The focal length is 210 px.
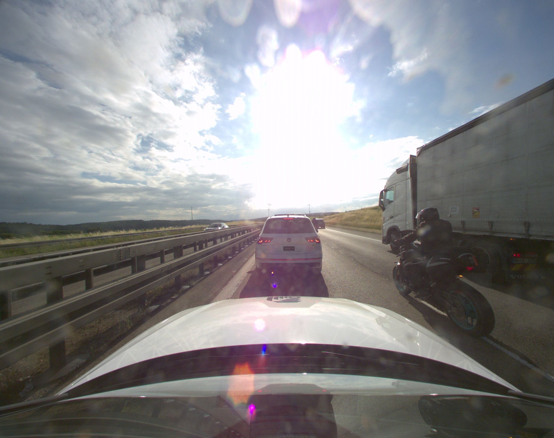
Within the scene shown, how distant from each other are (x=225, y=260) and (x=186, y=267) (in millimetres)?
4077

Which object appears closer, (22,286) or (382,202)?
(22,286)

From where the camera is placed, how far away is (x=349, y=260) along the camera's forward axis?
7.34 m

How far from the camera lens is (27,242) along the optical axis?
1401 cm

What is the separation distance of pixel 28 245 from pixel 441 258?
2098cm

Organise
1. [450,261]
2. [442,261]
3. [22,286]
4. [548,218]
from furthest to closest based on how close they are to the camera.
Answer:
[22,286], [548,218], [442,261], [450,261]

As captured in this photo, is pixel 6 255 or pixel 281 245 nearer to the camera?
pixel 281 245

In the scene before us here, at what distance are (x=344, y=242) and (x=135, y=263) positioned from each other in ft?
38.4

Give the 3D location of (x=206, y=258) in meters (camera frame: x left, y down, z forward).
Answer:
(1.99, 1.07, 5.56)

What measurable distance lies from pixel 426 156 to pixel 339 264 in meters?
4.53

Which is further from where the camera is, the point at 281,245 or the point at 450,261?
the point at 281,245

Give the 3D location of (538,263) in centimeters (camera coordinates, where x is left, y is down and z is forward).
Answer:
(-521, 92, 420)

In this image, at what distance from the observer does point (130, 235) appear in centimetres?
2171

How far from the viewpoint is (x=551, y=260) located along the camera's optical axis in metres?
4.14

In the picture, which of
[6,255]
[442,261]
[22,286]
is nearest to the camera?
[442,261]

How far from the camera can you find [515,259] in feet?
7.22

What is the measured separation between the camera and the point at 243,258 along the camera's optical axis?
7.94 meters

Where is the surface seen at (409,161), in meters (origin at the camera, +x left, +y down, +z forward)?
(-5.09, -2.21, 8.21)

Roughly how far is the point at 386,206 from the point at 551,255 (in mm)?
5415

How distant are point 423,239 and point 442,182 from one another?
4434 millimetres

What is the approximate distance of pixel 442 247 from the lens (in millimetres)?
2878

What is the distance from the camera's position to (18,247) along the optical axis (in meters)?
12.6

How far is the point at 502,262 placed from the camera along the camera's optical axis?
2217mm
